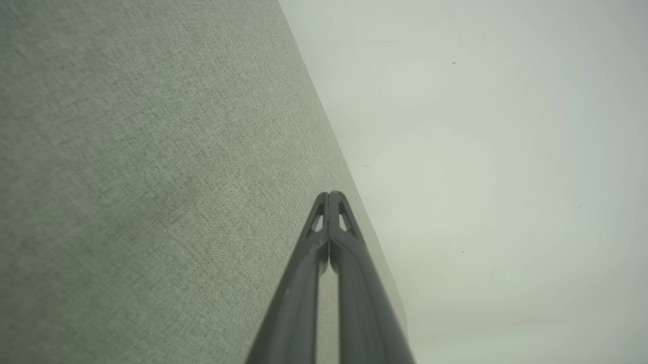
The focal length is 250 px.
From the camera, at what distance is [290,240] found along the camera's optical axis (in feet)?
0.813

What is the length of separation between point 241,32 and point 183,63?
0.117m

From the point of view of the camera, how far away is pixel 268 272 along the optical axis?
8.18 inches

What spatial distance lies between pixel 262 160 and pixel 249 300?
126mm

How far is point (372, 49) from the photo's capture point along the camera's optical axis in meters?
0.524

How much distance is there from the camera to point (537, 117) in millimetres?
519

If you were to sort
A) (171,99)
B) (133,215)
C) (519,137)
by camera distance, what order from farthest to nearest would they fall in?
(519,137), (171,99), (133,215)

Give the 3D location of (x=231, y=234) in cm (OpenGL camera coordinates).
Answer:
(-6.8, -3.9, -18.3)

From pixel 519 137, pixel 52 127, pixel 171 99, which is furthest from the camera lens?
pixel 519 137

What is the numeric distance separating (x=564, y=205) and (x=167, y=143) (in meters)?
0.821

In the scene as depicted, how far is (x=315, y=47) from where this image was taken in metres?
0.538

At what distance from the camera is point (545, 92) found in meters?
0.492

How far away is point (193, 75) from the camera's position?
0.188 metres

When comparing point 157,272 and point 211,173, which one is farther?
point 211,173

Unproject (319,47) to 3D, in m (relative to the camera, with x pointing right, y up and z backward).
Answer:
(-0.010, 0.284, -0.537)

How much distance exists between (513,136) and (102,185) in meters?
0.691

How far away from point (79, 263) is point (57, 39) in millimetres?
107

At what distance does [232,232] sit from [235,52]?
0.590ft

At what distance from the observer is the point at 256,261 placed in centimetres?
19.8

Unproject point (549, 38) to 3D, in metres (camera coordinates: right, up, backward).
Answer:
(0.406, 0.259, -0.432)

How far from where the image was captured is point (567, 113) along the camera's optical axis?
1.638ft

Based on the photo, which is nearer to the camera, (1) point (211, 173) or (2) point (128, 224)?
(2) point (128, 224)

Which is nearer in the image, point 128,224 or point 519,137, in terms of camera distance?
point 128,224
